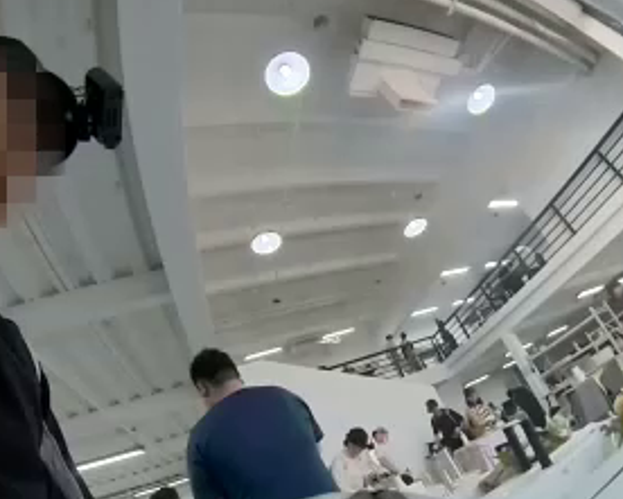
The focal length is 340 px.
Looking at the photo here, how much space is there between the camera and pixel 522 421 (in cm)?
96.0

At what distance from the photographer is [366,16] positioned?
3.37 meters

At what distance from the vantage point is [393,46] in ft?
11.60

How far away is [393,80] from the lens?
385.4 centimetres

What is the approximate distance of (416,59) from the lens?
369.5 cm
